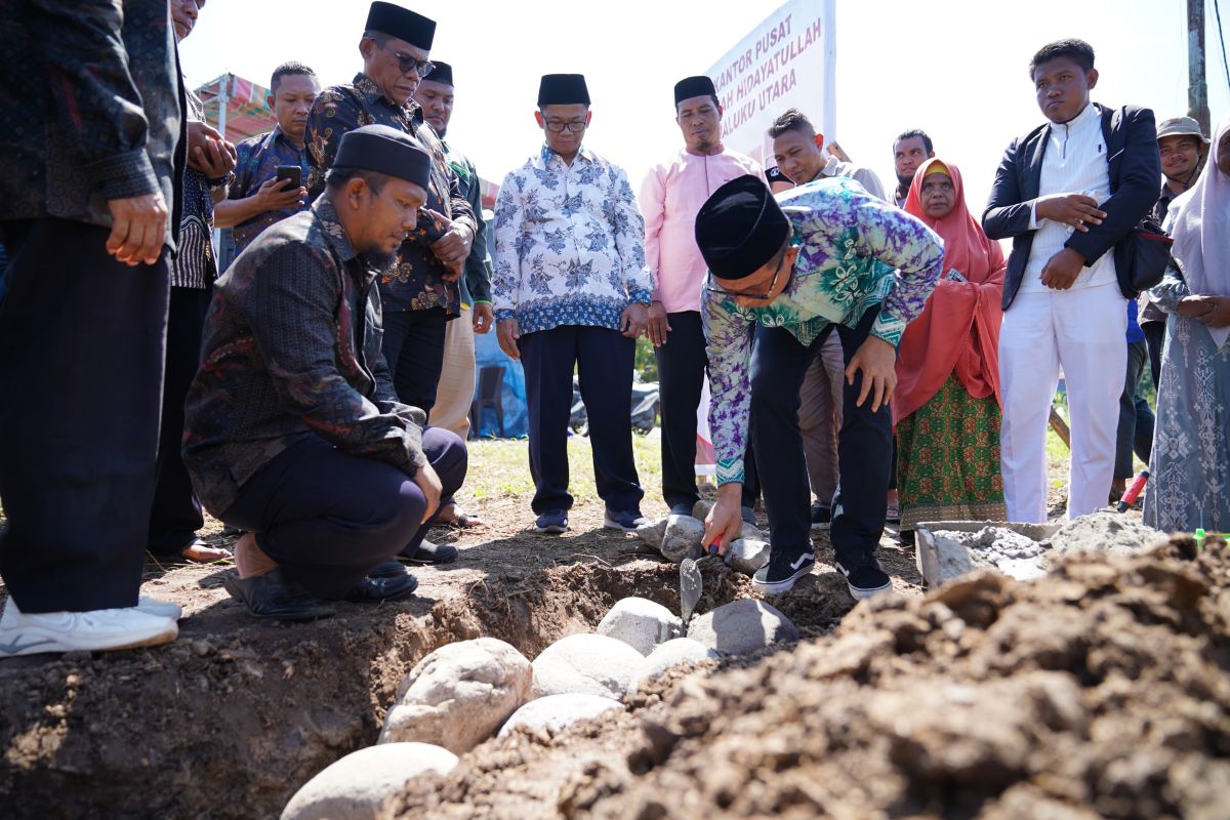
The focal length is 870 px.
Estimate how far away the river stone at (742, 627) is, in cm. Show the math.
Opposite edges: (691, 638), (781, 612)
True size ≈ 30.8 cm
Apparent size = √((781 - 691)² + (638 - 612)²) = 94 px
Depth = focal length × true size / apparent size = 870 × 30.8 / 94 = 285.1 cm
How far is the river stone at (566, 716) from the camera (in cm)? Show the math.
Opposite edges: (506, 721), (622, 706)
True size ≈ 30.7 cm
Apparent size = √((622 - 506)² + (721 - 706)²) = 117 px
Depth = focal length × true size / apparent size = 870 × 30.7 / 117 = 228.3 cm
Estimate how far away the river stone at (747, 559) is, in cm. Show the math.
Opposite edges: (724, 557), (769, 557)
True size ≈ 18.6 cm
Apparent size = 769 - 724 = 45 px
Depth = focal length × true size / apparent size = 870 × 18.6 / 45 = 359.6 cm
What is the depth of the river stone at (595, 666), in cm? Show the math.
Opposite edges: (532, 661), (643, 666)
True size ≈ 34.0 cm
Apparent size = √((643 - 532)² + (666 - 661)²) = 111 px
Depth = focal length × true size / apparent size = 870 × 34.0 / 111 = 266.5 cm
